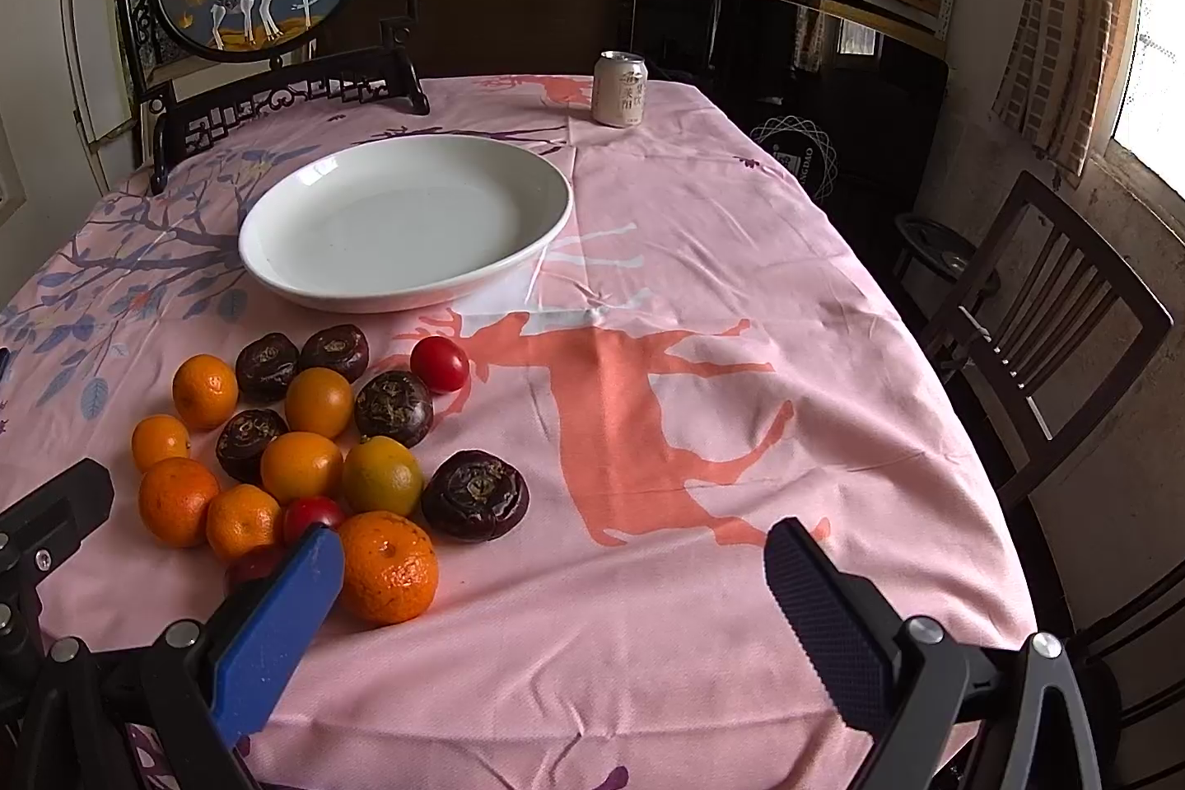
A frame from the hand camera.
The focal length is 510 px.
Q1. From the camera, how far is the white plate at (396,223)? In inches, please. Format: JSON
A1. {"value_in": 14.6}

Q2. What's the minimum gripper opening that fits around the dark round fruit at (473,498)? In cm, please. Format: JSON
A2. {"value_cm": 4.2}

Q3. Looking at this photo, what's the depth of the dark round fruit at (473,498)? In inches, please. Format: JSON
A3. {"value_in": 8.1}

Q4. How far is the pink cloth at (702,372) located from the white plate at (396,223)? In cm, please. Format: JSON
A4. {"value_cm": 25.8}

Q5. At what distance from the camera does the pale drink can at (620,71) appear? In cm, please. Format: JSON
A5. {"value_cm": 50.9}

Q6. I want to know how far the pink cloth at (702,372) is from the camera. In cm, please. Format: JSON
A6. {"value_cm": 27.7}

